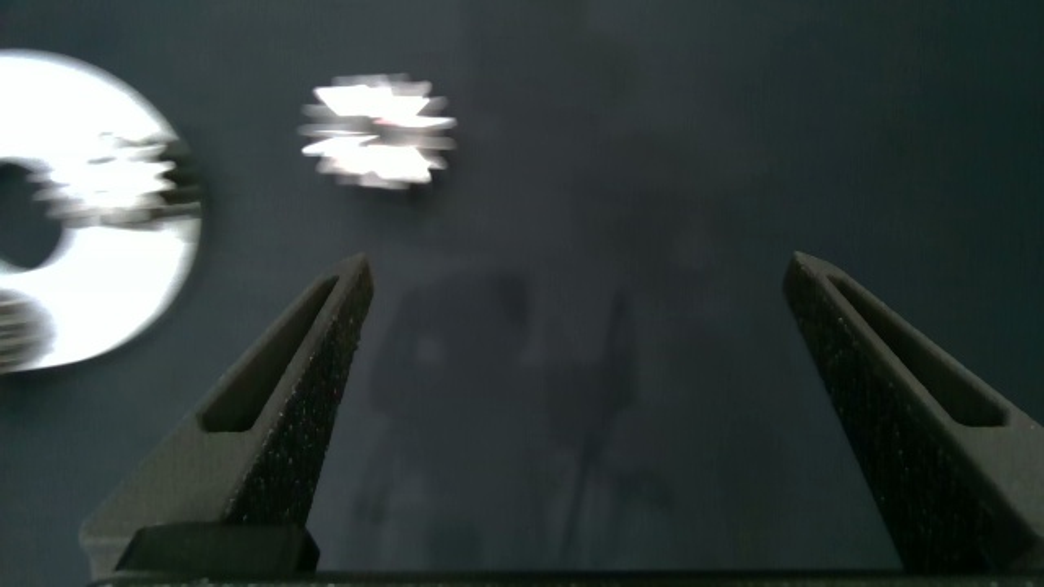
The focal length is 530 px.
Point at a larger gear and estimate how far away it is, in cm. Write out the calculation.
Pixel: (379, 131)
Opposite edges: (300, 132), (446, 132)
Span in the image = 446 - 300 = 146 px
True span ~ 6.7 cm
Distance from the camera = focal length * true span / span in the image = 530 * 6.7 / 146 = 24.3 cm
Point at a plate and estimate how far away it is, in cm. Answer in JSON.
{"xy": [98, 278], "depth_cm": 23.3}
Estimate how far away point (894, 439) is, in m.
0.085
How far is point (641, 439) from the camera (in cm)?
27.3
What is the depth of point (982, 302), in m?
0.291
